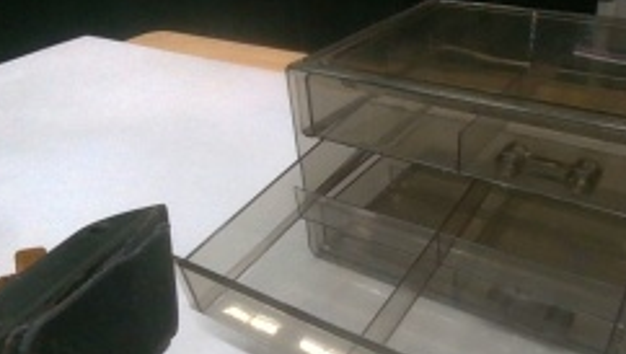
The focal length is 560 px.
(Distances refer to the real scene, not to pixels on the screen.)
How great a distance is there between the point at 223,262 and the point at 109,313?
0.525ft

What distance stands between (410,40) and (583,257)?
0.15m

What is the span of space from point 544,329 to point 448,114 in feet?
0.31

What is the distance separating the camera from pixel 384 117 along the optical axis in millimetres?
227

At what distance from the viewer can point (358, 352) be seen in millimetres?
170

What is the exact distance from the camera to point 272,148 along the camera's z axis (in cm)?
40.6

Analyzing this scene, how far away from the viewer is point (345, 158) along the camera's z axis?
0.25m

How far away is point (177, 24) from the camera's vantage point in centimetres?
144.4

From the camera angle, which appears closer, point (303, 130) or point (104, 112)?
point (303, 130)

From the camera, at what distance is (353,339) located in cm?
17.0

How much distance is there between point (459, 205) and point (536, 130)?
4.9 centimetres

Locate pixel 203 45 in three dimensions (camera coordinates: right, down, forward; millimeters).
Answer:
(-125, -154, 685)

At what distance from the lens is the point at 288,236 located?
313 mm

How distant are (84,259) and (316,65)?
0.596 ft

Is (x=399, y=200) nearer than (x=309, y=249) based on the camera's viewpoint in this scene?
Yes

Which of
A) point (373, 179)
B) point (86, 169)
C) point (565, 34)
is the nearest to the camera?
point (373, 179)

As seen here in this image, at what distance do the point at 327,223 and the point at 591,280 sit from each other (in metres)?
0.12

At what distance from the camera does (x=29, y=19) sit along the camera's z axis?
113.3cm

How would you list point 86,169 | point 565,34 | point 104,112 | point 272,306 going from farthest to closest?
point 104,112 > point 86,169 > point 565,34 > point 272,306

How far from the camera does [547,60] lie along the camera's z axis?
29.1cm

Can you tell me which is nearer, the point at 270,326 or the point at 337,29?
the point at 270,326

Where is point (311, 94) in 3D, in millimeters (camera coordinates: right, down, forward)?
(0, -35, 245)

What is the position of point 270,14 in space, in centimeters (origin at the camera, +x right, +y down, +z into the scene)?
(-10.9, -43.7, 155.5)
